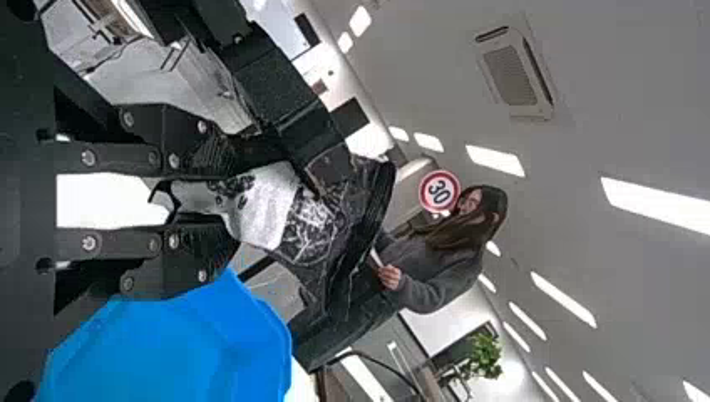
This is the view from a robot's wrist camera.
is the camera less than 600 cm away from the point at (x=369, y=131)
no

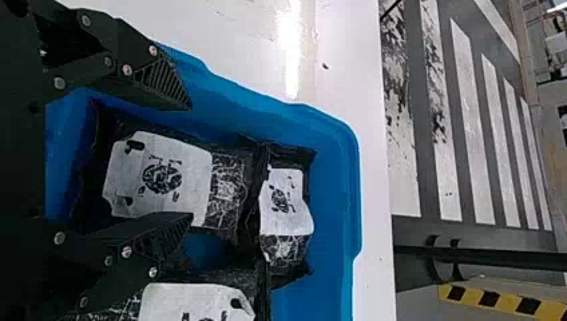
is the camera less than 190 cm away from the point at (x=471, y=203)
no

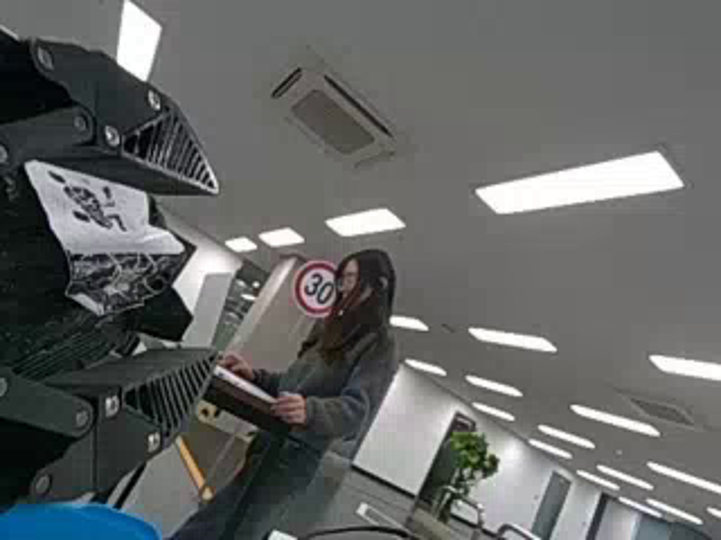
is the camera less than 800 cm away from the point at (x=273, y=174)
yes

